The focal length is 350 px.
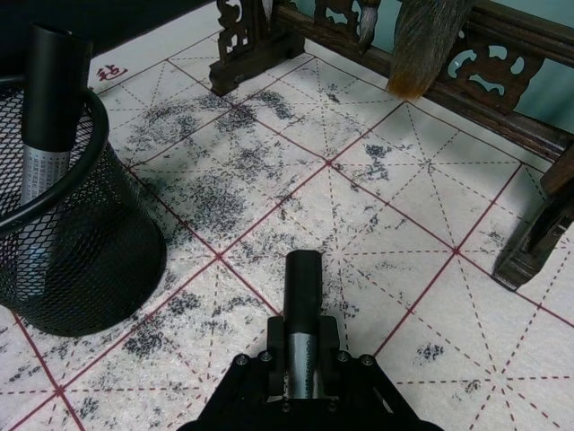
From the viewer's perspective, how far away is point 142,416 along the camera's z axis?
161mm

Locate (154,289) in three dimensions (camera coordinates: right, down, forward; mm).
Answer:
(-73, 41, 196)

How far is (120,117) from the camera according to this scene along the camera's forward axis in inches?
11.09

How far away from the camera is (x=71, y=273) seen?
0.15m

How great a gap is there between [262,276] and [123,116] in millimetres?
183

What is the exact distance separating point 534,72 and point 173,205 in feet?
0.69

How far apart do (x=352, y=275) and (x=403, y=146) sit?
0.11m

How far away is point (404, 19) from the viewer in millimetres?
166

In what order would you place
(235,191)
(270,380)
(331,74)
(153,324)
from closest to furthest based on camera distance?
(270,380)
(153,324)
(235,191)
(331,74)

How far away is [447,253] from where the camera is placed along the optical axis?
8.16 inches

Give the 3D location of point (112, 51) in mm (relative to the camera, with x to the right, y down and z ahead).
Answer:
(-166, -158, 337)

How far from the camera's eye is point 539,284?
0.641 ft

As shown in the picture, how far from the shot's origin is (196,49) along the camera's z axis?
0.33 m

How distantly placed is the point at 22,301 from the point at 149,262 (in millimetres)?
57

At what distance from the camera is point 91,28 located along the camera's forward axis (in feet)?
1.20

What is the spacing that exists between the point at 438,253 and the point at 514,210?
6.5 centimetres

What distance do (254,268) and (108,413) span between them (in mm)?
98

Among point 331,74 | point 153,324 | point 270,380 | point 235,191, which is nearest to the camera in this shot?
point 270,380

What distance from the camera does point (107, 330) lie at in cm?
18.4

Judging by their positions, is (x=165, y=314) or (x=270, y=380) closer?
(x=270, y=380)

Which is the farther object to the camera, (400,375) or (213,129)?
(213,129)

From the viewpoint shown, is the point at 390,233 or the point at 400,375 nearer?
the point at 400,375

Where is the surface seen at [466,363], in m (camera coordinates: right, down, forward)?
(0.090, 0.073, 0.173)
